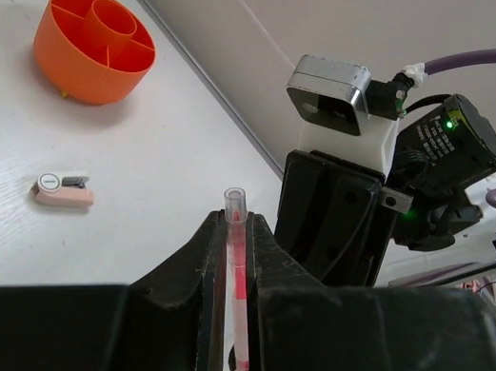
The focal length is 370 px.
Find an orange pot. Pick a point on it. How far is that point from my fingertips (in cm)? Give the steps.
Where the fingertips would meet: at (239, 220), depth ≈ 14.9 cm
Orange pot: at (93, 49), depth ≈ 49.4 cm
Forward = object depth - fingertip depth = 49.4 - 14.9 = 34.5 cm
Right of the fingertips ≈ -20.8 cm
Down from the fingertips ≈ -18.9 cm
Straight-line distance = √(forward² + right² + down²) = √(34.5² + (-20.8)² + (-18.9)²) = 44.5 cm
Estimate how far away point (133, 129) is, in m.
0.583
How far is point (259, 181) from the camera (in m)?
0.741
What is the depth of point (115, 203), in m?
0.498
